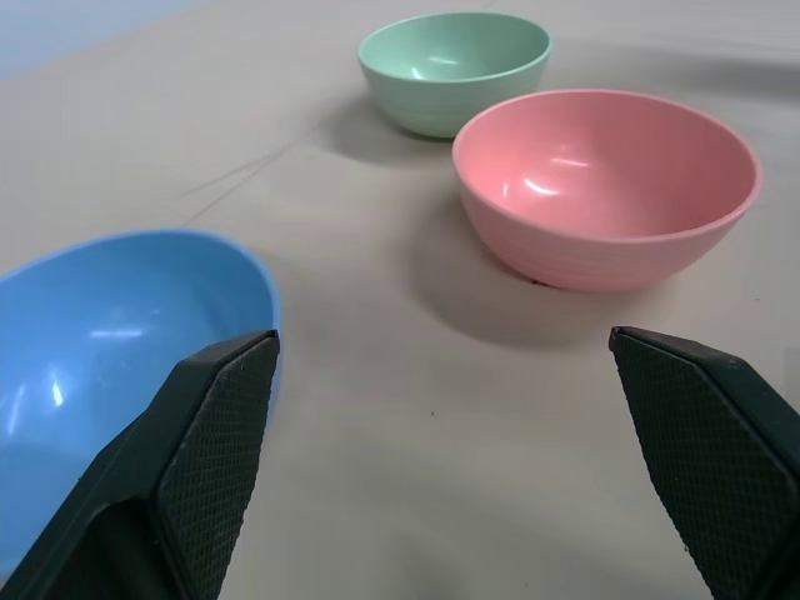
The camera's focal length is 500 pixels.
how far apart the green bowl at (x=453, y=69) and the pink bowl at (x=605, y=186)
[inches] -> Approx. 6.9 in.
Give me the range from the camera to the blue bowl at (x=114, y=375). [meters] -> Approx. 0.215 m.
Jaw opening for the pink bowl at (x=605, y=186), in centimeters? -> Approx. 11.8 cm.
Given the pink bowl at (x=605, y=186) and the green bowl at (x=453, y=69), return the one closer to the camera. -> The pink bowl.
